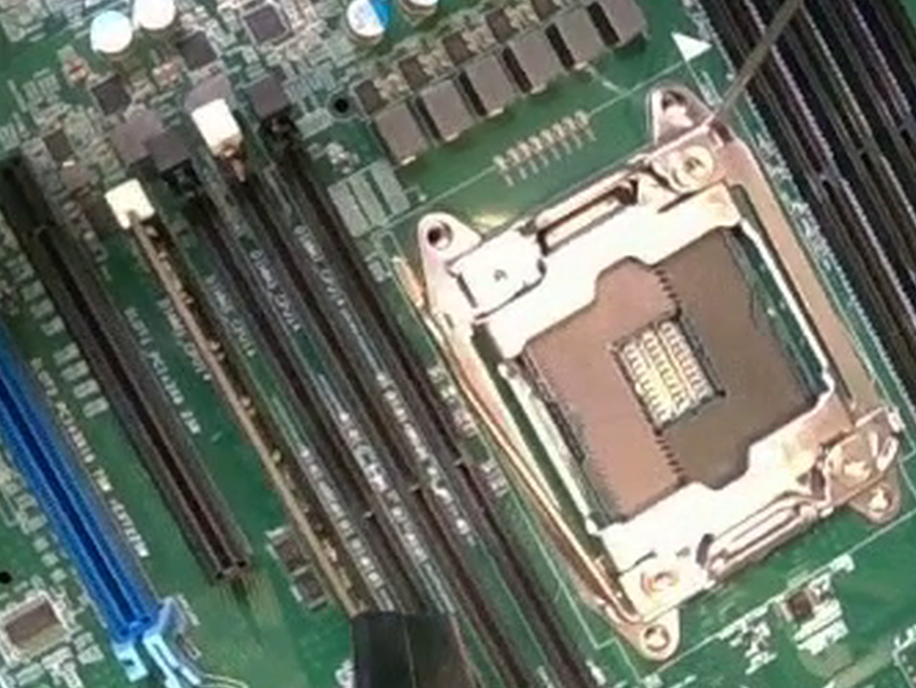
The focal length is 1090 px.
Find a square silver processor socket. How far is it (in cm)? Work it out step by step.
Position in the image: (658, 375)
Edge pixels: (568, 196), (762, 557)
Size in pixels = √((762 - 568)² + (557 - 196)²) = 410 px
Real size ≈ 8.5 cm
Distance = focal length · real size / size in pixels = 1090 · 8.5 / 410 = 22.6 cm
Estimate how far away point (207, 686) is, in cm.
21.2
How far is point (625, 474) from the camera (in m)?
0.223
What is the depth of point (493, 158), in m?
0.223
